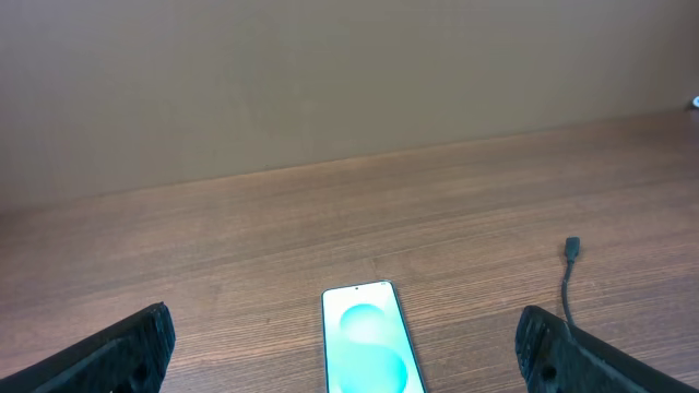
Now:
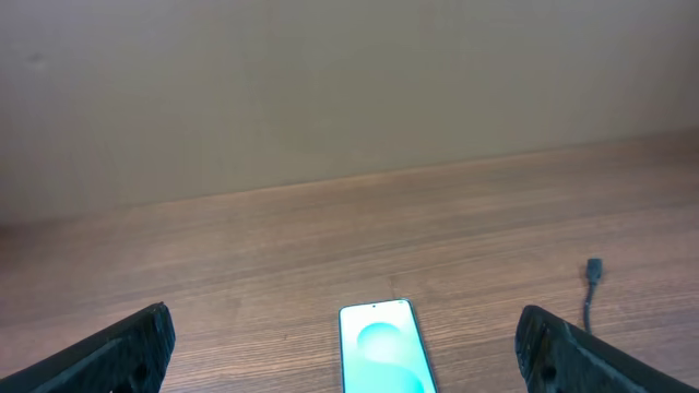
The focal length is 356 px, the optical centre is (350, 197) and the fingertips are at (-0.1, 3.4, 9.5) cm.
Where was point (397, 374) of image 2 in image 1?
[380, 354]
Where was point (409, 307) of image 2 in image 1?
[391, 288]
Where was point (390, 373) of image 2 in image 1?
[373, 354]
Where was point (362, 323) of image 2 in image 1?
[344, 306]
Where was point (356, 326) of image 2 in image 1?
[339, 309]
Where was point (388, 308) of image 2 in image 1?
[370, 290]
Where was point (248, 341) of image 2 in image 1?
[229, 326]
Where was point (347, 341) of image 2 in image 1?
[330, 323]
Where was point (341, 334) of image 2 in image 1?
[324, 317]
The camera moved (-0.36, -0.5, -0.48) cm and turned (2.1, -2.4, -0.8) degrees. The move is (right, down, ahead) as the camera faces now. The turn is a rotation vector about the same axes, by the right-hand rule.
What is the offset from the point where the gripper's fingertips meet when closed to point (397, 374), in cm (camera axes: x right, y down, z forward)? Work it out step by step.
Same point in image 1: (380, 354)
Lens distortion: small
With the camera's turn undone = (380, 354) rotated by (-2.1, 2.4, 0.8) degrees = (393, 371)
Disparity in x = 393 - 397 = -4 px, too small to triangulate
Depth by eye ~ 27.4 cm
Right of the camera ~ 3.7 cm
Down from the camera ~ 13.8 cm
Offset = (right, down, depth) - fingertips = (3.7, 13.8, 27.4) - (-0.1, 3.4, 9.5) = (3.8, 10.4, 17.9) cm
Between the fingers? no
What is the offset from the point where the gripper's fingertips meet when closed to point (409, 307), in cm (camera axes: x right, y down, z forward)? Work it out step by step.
Same point in image 1: (391, 288)
Lens distortion: small
With the camera's turn undone = (391, 288) rotated by (-2.1, 2.4, 0.8) degrees = (405, 303)
Disparity in x = 405 - 409 = -4 px, too small to triangulate
Depth by eye ~ 33.4 cm
Right of the camera = (x - centre x) * depth / focal length = (409 - 350) * 33.4 / 356 = 5.5 cm
Down from the camera = (y - centre y) * depth / focal length = (307 - 197) * 33.4 / 356 = 10.3 cm
Offset = (right, down, depth) - fingertips = (5.5, 10.3, 33.4) - (-0.1, 3.4, 9.5) = (5.6, 6.9, 23.9) cm
Between the fingers? no
